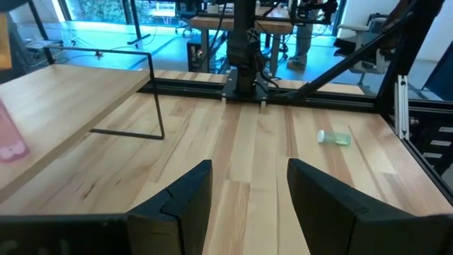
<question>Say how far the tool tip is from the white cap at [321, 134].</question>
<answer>about 42.7 centimeters</answer>
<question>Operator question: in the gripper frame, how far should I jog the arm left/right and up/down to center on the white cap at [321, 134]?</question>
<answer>right by 18.8 centimeters; down by 12.2 centimeters</answer>
